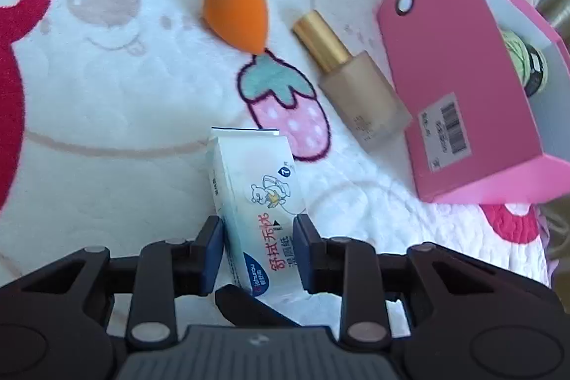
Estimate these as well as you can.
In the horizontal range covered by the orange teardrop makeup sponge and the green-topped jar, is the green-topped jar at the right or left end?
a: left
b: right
b
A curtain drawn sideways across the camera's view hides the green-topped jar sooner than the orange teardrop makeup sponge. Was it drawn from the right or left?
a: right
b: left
a
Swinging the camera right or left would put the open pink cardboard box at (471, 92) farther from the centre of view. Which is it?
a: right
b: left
b
